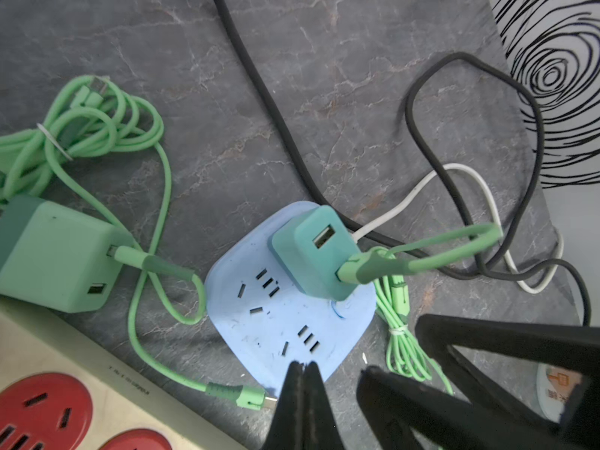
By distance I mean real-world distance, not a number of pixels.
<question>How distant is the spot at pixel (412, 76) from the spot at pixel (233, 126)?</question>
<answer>The distance is about 20.2 centimetres.</answer>
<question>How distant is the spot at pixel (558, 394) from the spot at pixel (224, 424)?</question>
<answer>The distance is about 34.9 centimetres.</answer>
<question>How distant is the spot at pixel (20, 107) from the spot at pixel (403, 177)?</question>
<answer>The distance is about 27.4 centimetres.</answer>
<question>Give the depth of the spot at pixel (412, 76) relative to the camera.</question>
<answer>The camera is 26.5 centimetres from the spot at pixel (412, 76).</answer>
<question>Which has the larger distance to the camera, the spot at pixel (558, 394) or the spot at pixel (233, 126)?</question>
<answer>I think the spot at pixel (558, 394).</answer>
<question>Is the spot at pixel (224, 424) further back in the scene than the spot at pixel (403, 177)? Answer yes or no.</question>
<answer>No.</answer>
